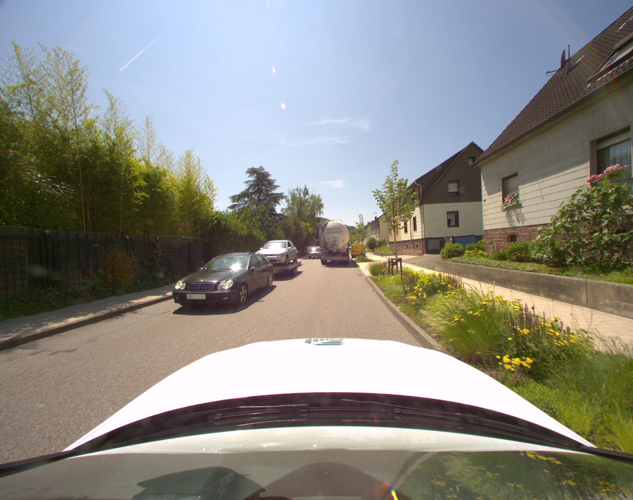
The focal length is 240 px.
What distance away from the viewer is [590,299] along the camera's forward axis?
15.8ft

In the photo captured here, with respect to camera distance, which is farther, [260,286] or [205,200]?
[205,200]

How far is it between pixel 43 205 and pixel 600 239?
14.0 m

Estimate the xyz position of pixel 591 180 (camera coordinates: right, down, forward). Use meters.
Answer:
(8.32, -2.07, 7.29)

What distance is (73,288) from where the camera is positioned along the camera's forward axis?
6.49 metres

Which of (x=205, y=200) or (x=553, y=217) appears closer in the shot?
(x=553, y=217)

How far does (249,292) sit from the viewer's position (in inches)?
274

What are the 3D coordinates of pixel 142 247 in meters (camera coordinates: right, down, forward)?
(-6.62, -0.04, 8.78)

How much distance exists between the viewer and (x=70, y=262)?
6474 millimetres

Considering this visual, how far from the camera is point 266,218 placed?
3617 cm

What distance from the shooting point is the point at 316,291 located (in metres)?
8.31

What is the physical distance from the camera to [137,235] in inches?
339

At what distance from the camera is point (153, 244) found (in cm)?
936

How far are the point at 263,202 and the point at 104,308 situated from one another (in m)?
33.9

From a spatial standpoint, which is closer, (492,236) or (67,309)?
(67,309)

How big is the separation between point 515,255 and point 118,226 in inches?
552

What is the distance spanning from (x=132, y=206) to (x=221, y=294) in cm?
510

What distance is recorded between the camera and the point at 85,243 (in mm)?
6878

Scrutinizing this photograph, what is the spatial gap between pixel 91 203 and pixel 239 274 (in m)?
5.10

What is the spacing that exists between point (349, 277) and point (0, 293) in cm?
1090

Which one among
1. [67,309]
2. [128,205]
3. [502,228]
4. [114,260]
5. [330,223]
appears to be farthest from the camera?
[330,223]

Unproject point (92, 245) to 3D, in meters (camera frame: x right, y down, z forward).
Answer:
(-6.79, -0.09, 7.05)

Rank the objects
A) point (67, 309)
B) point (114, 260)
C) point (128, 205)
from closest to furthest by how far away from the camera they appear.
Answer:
point (67, 309) < point (114, 260) < point (128, 205)
